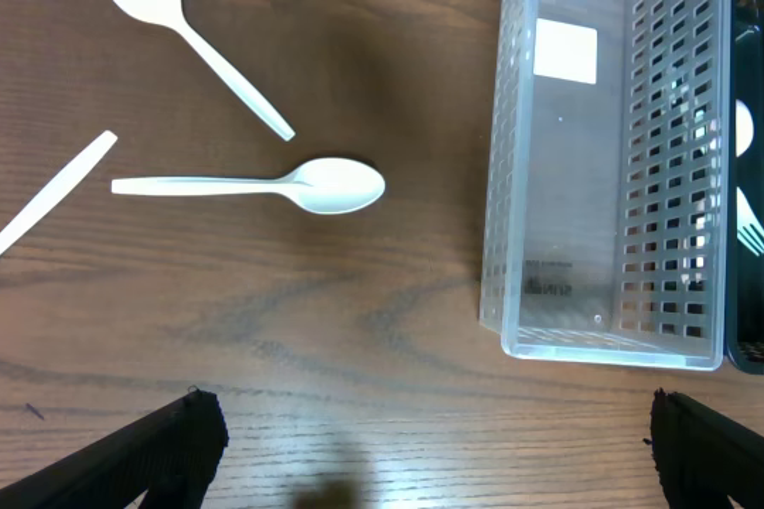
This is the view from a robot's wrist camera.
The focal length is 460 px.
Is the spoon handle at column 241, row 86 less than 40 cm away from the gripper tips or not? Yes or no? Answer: yes
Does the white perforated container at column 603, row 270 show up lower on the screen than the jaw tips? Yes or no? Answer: No.
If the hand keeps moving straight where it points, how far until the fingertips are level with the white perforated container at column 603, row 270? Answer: That'd be 23.0 cm.
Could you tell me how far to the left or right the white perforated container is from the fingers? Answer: Probably 12.7 cm right.
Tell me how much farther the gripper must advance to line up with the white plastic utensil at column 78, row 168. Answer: Estimated 20.2 cm.
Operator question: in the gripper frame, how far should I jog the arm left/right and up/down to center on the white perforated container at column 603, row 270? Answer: The gripper should go 12.7 cm right and 8.8 cm down.
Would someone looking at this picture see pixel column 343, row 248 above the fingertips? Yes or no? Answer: Yes.
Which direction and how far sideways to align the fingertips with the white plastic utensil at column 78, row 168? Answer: 21.6 cm left or so.
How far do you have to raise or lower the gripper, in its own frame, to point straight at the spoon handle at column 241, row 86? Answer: The up/down offset of the spoon handle at column 241, row 86 from the tool axis, in the tool frame, is 3.9 cm up.
